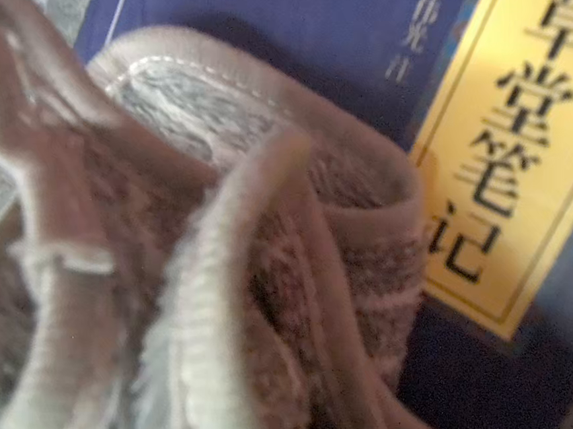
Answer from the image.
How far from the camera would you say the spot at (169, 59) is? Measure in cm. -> 9.8 cm
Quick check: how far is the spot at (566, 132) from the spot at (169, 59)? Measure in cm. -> 8.2 cm
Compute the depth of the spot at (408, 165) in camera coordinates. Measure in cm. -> 9.3 cm
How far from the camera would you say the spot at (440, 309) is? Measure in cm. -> 9.5 cm
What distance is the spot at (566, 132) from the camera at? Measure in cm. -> 8.5 cm
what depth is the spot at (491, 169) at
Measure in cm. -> 8.9 cm
